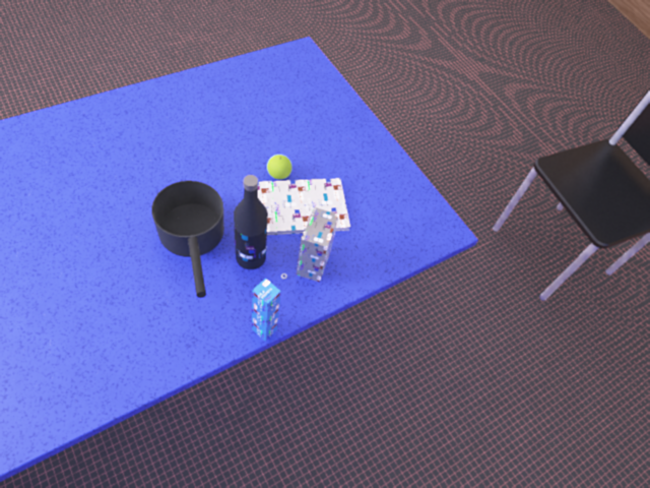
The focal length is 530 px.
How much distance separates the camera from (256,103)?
163.5 cm

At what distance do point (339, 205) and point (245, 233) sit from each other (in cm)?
34.2

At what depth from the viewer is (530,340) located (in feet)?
7.205

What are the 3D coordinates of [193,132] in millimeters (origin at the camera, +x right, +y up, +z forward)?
(-380, 321, 1541)

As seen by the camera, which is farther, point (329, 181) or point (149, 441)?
point (149, 441)

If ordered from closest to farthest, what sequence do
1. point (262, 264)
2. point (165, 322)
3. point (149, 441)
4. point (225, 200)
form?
point (165, 322)
point (262, 264)
point (225, 200)
point (149, 441)

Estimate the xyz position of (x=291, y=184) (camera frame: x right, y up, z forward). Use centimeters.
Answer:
(-9.0, 16.2, 145.8)

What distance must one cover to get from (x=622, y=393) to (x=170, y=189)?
1896mm

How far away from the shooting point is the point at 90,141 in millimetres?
1479

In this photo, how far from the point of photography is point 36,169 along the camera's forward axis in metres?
1.408

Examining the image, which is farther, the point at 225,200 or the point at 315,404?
the point at 315,404

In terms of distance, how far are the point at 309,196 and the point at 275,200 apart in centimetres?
9.2

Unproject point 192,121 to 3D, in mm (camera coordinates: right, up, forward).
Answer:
(-389, 359, 1564)

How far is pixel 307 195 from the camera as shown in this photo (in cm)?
144.4

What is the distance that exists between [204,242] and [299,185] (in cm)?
32.1

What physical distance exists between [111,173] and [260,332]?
61.9 cm

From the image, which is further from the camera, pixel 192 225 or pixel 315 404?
pixel 315 404

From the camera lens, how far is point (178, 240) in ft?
4.108

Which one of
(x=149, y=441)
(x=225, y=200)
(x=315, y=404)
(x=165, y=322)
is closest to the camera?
(x=165, y=322)

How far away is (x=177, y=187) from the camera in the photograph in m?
1.333

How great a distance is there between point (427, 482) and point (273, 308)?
3.645 ft

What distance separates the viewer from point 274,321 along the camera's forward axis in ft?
3.877

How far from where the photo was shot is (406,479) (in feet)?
6.063
